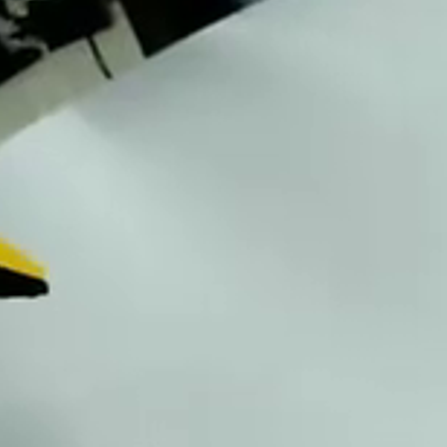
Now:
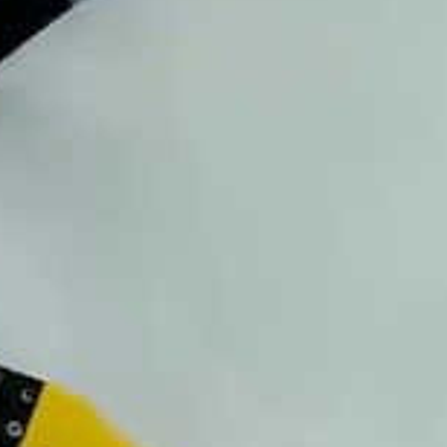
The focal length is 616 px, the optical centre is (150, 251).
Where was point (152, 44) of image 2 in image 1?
[417, 44]
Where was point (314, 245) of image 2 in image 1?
out of view
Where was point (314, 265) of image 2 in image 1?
out of view
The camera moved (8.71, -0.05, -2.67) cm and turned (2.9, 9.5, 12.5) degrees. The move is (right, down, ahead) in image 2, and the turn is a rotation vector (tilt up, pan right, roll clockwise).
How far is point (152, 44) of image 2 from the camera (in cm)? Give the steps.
In image 1: (417, 44)
Lens distortion: too large to triangulate
Depth by eye ≈ 44.7 cm
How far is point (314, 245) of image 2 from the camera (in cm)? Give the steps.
In image 1: out of view, so can't triangulate
Depth by eye ≈ 22.1 cm
